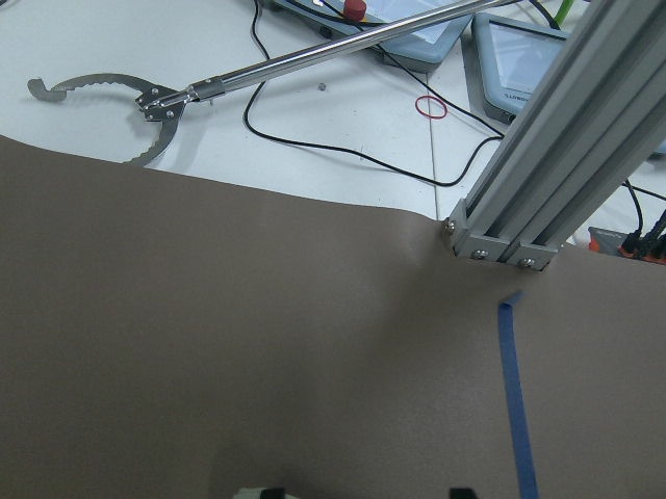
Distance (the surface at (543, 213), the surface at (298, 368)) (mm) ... 167
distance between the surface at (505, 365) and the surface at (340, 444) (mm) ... 110
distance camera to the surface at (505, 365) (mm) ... 283
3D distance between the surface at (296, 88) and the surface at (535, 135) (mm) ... 375
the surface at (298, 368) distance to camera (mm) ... 256
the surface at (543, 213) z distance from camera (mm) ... 283
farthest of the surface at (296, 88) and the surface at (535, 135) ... surface at (296, 88)
